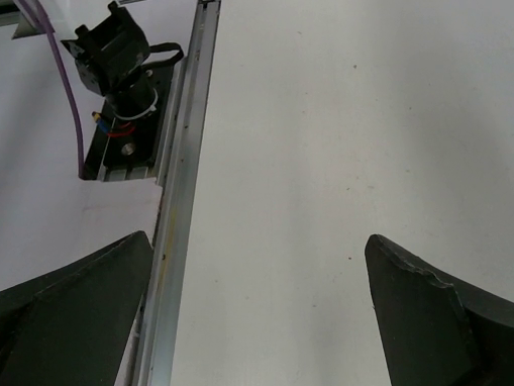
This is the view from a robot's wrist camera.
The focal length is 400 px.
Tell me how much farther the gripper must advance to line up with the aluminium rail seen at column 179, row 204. approximately 0.210 m
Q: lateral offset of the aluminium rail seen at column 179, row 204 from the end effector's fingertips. 0.107 m left
